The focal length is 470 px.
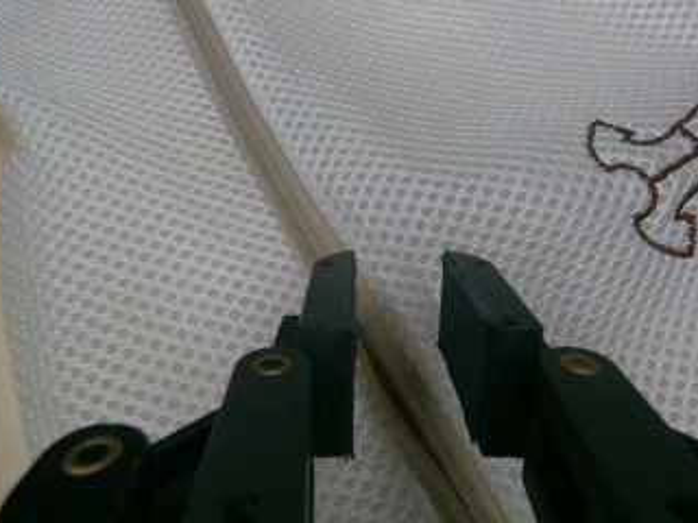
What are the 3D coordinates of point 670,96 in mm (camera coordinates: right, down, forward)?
(94, -48, 135)

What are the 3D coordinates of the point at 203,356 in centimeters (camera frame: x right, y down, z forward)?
(-3.1, 2.0, 10.2)

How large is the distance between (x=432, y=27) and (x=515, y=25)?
0.090 feet

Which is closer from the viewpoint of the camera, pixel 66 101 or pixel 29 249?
pixel 29 249

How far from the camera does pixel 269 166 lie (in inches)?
5.13

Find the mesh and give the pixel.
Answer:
(509, 131)

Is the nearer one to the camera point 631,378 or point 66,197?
point 631,378

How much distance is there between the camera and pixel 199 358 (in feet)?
0.33

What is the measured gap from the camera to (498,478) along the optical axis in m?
0.09

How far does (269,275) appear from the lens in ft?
0.37

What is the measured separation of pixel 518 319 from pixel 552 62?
11.3cm

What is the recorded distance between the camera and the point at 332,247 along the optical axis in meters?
0.11

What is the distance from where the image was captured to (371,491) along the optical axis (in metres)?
0.09

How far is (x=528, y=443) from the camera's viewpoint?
0.07 m

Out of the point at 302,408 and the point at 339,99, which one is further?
the point at 339,99

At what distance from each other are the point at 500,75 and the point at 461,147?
36mm

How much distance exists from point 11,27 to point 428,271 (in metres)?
0.17

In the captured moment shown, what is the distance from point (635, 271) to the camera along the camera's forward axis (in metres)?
0.12
